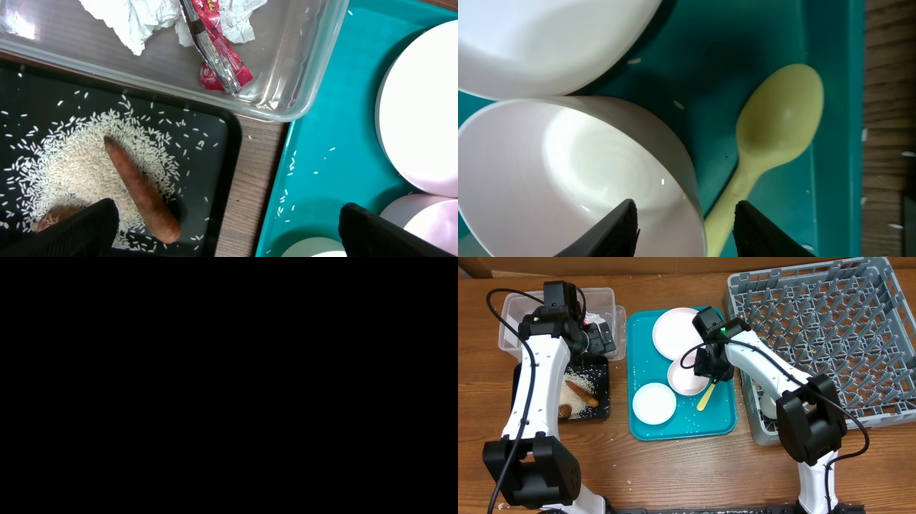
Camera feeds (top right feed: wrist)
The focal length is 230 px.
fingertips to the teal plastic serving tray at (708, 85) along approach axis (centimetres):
3.8
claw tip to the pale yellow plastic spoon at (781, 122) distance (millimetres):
58
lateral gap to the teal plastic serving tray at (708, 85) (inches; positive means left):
-0.4
